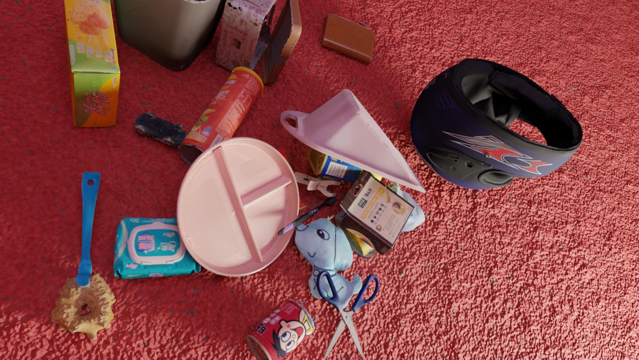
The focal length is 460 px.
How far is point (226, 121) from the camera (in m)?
0.83
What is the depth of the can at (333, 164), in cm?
90.8
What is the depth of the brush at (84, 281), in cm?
68.5
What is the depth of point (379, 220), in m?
0.91
